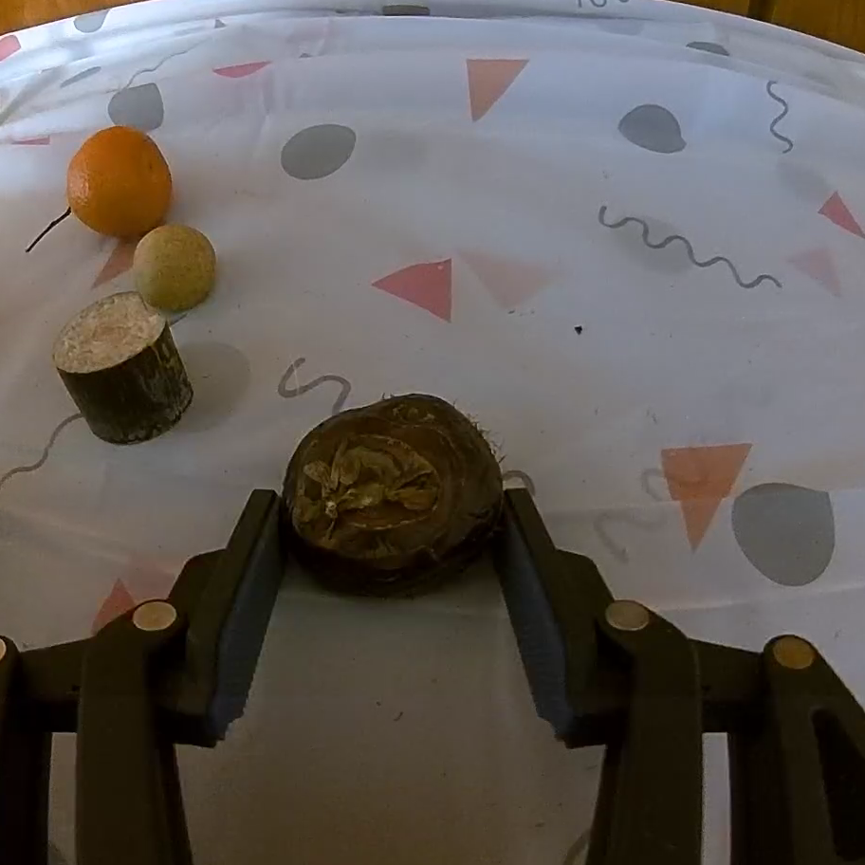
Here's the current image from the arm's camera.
Reading the image from its top edge downward, does the small yellow fruit near [175, 258] come before the brown rough-skinned round fruit near [392, 489]?
A) no
B) yes
B
Dragging both straight at the camera, does the orange fruit near [118, 173] reach it after the brown rough-skinned round fruit near [392, 489]?
A) no
B) yes
B
If a sensor reports each object's distance from the lens in meters, which reading would be higher, the brown rough-skinned round fruit near [392, 489] or the orange fruit near [118, 173]?
A) the brown rough-skinned round fruit
B) the orange fruit
B
Is the strip of image to the left of the orange fruit near [118, 173] narrower than the strip to its right?
A) yes
B) no
A
